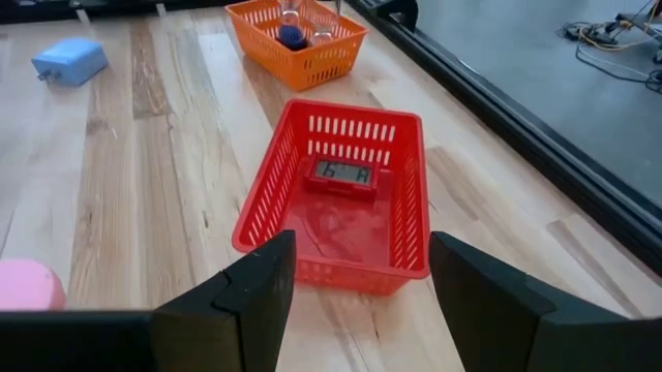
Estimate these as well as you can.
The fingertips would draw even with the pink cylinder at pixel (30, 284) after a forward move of 0.3 inches.
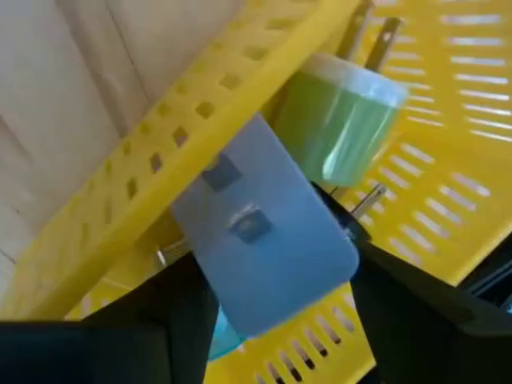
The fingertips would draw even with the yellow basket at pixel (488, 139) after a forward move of 0.9 inches.
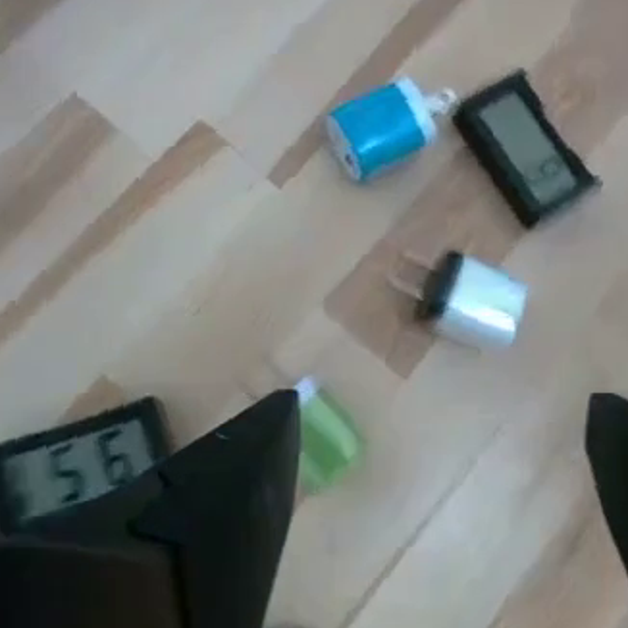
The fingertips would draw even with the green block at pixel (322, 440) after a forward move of 4.2 inches.
